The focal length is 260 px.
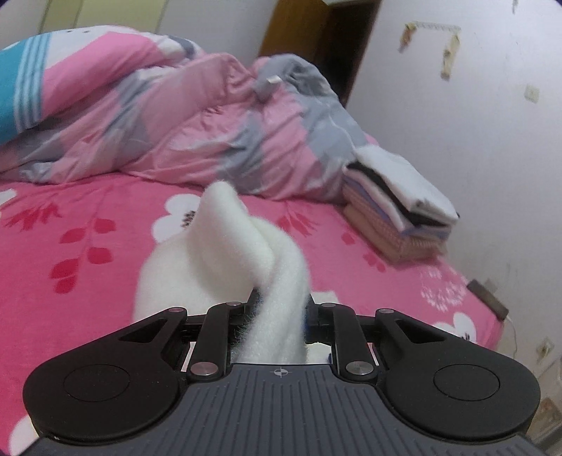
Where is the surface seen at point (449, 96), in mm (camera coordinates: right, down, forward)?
(1038, -840, 1235)

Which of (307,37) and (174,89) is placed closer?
(174,89)

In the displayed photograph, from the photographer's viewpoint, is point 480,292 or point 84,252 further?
point 480,292

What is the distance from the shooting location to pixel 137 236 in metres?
0.406

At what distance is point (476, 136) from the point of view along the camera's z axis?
44.47 inches

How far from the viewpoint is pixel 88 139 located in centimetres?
45.5

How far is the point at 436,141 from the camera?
136.2cm

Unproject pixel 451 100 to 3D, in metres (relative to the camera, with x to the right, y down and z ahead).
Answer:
(1.044, -0.811, 1.224)

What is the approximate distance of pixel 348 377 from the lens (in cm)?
5.8

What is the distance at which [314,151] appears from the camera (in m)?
0.717

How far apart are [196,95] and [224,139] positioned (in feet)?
0.561

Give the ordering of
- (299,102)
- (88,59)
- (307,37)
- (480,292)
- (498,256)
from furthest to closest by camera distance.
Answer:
(307,37) → (498,256) → (299,102) → (480,292) → (88,59)

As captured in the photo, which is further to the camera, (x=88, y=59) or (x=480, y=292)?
(x=480, y=292)

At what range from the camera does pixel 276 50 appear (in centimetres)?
197.1

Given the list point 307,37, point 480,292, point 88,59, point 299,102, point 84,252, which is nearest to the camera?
point 84,252

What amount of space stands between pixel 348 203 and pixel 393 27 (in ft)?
5.988

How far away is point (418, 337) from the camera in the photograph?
78 mm

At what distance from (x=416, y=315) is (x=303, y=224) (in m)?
0.332

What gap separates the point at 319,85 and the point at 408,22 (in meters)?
1.472

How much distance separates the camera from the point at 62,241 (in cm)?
32.2

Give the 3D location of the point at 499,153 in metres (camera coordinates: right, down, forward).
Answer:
(1.181, -0.425, 1.019)

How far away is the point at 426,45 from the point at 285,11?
127.9 cm

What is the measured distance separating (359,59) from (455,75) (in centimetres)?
93.0
